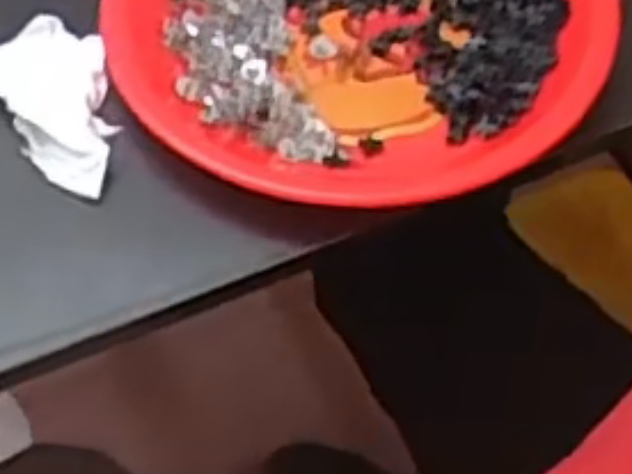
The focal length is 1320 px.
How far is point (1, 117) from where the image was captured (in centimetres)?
59.1

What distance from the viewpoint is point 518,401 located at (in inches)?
40.45

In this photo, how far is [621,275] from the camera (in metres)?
1.485

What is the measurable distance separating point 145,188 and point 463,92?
0.149 metres

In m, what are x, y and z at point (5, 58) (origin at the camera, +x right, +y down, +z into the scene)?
(-0.145, -0.083, 0.609)

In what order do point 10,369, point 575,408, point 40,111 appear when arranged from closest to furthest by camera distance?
point 10,369 → point 40,111 → point 575,408

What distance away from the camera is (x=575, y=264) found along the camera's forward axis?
145.8cm

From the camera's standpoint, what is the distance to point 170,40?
24.53 inches

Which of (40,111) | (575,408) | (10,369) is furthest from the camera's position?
(575,408)

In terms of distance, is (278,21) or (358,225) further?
(278,21)

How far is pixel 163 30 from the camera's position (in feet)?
2.053

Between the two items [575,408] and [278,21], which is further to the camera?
[575,408]

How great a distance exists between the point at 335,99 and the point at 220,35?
65mm

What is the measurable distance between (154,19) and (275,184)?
128 mm

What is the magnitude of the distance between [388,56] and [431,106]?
3.6 cm

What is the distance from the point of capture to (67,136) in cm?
58.6

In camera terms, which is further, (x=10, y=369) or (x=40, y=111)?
(x=40, y=111)

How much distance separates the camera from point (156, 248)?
1.837ft

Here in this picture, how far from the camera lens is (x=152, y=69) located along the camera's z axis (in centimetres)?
60.8

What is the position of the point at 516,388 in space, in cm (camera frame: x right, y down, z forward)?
(15.1, 11.4, 102.2)

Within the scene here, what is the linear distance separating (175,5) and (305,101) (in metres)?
0.086

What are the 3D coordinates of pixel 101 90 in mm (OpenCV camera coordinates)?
(-99, -68, 605)

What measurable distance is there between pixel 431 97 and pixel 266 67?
0.252 ft
